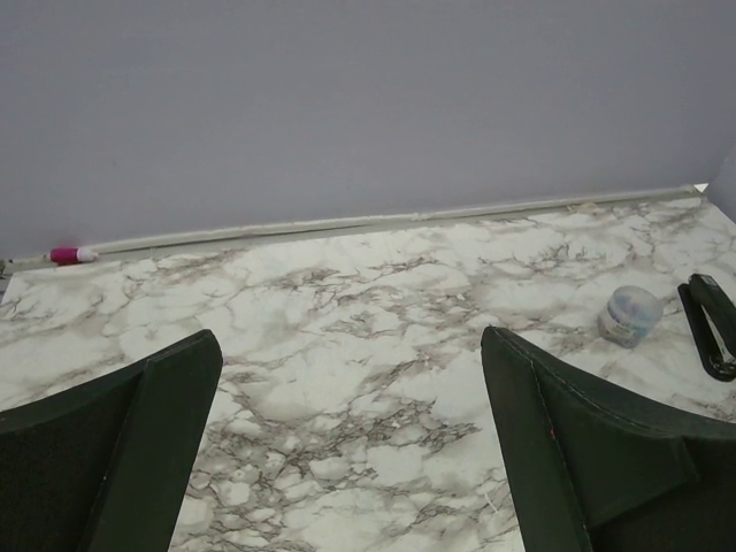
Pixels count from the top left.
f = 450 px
Question: How far is the spot at (245, 330) from the spot at (562, 405)? (in m)
Answer: 0.510 m

Question: The spot at (492, 139) is how far from the camera? (in m)
Answer: 0.660 m

Question: i need the depth for the spot at (562, 405)
(in m)
Answer: 0.090 m

Question: Tell me which of the spot at (245, 330) and the spot at (694, 182) is more distant from the lens.
Answer: the spot at (694, 182)

Question: Between the spot at (645, 173) and the spot at (694, 182), what's the distance? (in m)
Answer: 0.121 m

Question: What's nearer the camera in this picture, the spot at (533, 89) or the spot at (645, 173)?
Answer: the spot at (533, 89)

Question: Where along the depth axis is the spot at (498, 260), counting from the camera? (in m)
Answer: 0.662 m

